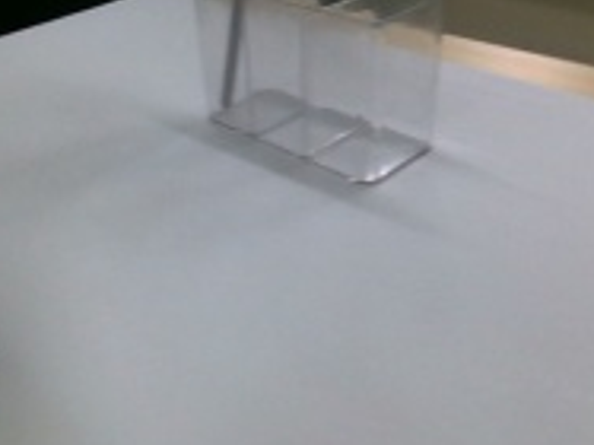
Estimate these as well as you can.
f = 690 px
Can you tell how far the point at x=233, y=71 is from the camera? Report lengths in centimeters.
37.6
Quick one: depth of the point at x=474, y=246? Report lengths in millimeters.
306
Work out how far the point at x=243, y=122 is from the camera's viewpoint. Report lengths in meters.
0.391
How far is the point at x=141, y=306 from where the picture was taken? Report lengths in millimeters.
278
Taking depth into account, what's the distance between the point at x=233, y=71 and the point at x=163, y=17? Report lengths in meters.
0.247
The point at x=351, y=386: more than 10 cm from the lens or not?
yes
